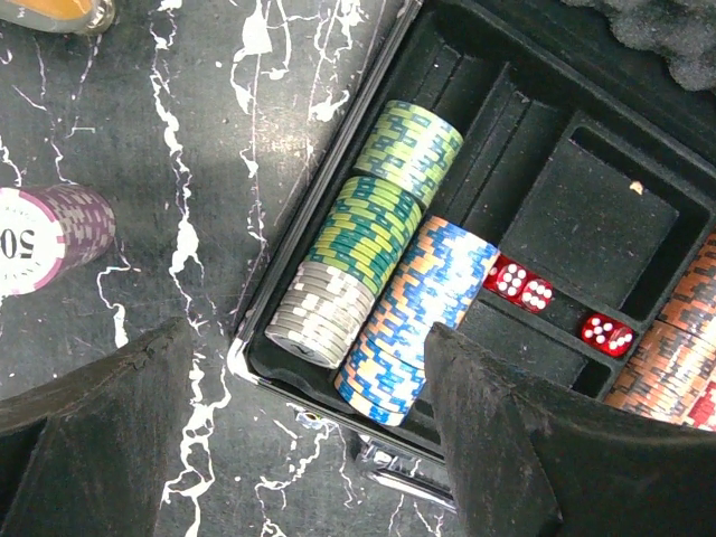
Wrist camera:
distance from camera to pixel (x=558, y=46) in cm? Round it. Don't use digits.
twenty-two centimetres
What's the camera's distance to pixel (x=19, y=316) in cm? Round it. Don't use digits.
twenty-three centimetres
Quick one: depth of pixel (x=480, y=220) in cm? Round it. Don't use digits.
twenty-six centimetres
